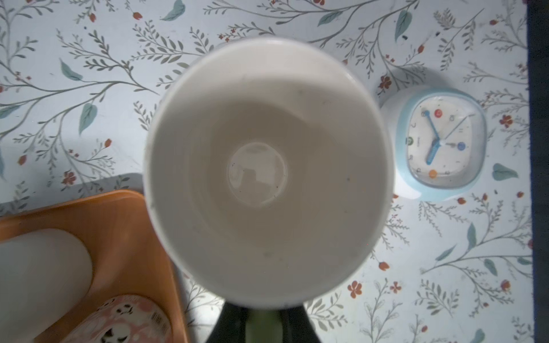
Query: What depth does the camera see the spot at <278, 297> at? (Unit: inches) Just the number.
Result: 2.5
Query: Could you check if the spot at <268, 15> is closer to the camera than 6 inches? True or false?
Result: false
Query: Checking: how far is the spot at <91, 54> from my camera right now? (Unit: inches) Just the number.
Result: 7.7
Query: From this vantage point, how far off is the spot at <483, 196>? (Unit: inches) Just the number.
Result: 8.5
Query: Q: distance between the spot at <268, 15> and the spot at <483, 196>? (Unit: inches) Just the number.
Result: 11.9
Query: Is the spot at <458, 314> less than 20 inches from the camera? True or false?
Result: true
